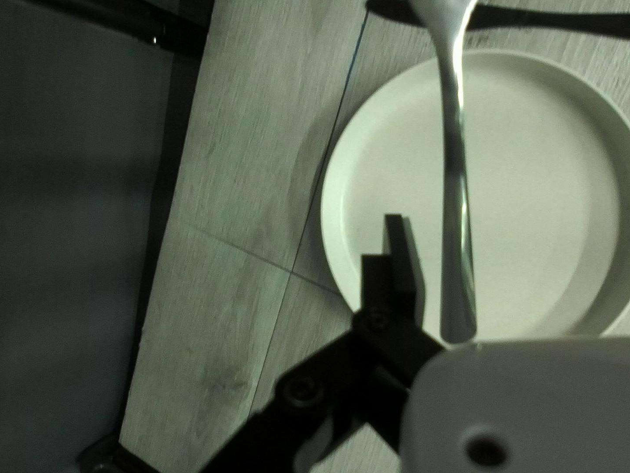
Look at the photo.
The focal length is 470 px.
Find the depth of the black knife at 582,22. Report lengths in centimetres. 32.5cm
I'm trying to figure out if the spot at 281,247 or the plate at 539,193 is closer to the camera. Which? the plate at 539,193
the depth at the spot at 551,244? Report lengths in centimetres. 35.0cm
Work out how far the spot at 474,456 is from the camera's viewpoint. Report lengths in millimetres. 65mm
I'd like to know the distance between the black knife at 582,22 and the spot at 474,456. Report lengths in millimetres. 362mm
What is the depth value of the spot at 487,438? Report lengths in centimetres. 6.6cm
